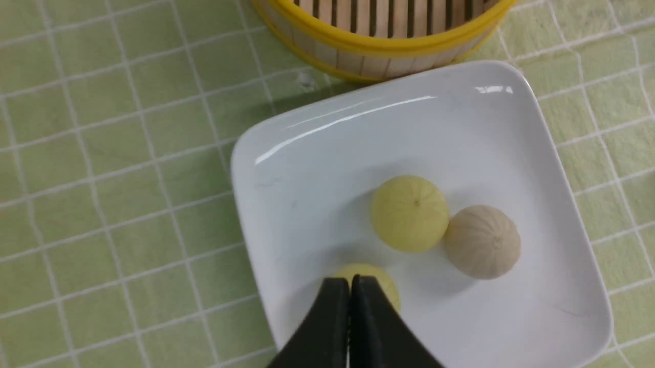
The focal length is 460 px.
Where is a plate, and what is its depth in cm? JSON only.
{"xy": [446, 124], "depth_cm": 35.6}
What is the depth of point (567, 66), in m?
0.37
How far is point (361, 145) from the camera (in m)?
0.35
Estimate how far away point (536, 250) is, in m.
0.35
